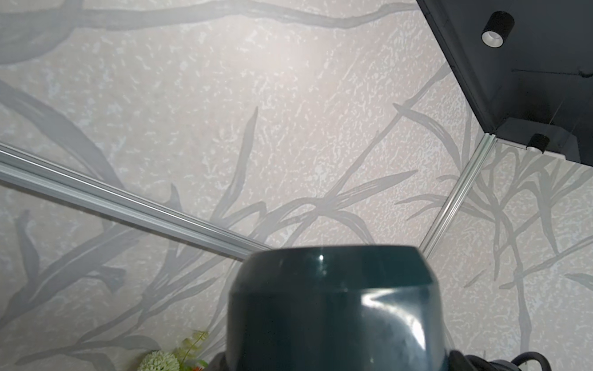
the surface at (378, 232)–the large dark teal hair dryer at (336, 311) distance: 0.734 meters
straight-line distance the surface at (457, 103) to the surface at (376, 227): 0.379 meters
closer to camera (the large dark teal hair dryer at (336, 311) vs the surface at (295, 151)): The large dark teal hair dryer at (336, 311)
